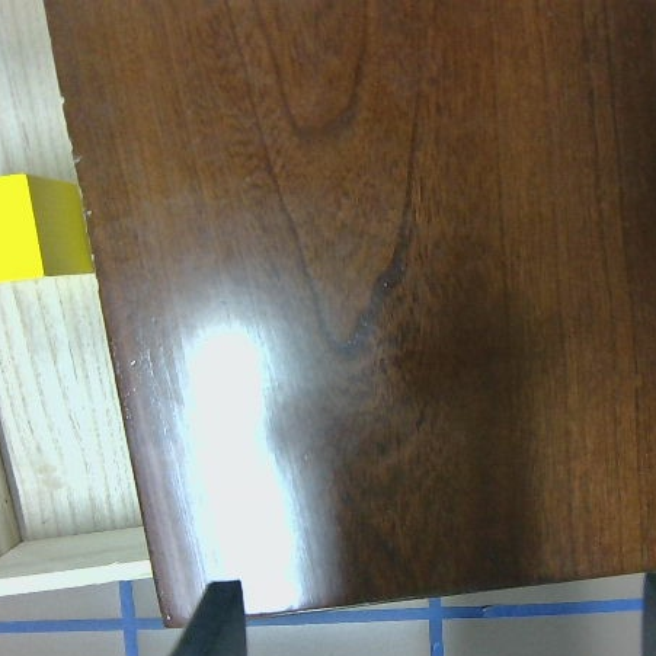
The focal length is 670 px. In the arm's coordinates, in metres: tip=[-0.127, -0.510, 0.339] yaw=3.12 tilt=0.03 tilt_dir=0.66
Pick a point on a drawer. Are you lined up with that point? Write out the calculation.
Drawer: pixel (28, 508)
Spot straight below the gripper: (420, 428)
Gap right in the image ≈ -0.263 m
Gap up in the image ≈ -0.081 m
Image right, in the arm's axes = (cos(yaw), sin(yaw)) = (cos(3.12), sin(3.12)) = (-1.000, 0.022)
Image up, in the arm's axes = (-sin(yaw), cos(yaw)) = (-0.022, -1.000)
Move = gap right * image right + gap up * image up = -0.263 * (-1.000, 0.022) + (-0.081) * (-0.022, -1.000) = (0.265, 0.075) m
New position = tip + move = (-0.127, -0.510) + (0.265, 0.075) = (0.138, -0.435) m
Length of the move = sqrt(0.265^2 + 0.075^2) = 0.275 m
Lined up (within 0.02 m)? 0.275 >= 0.02, so no
